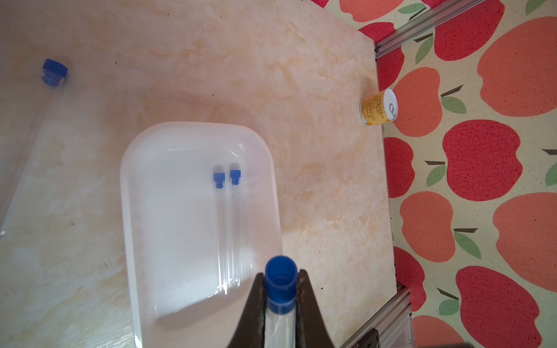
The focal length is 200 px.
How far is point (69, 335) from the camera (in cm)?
18.9
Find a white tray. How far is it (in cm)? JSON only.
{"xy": [173, 157], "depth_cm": 24.8}
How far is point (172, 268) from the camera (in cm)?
24.0
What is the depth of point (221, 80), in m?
0.298
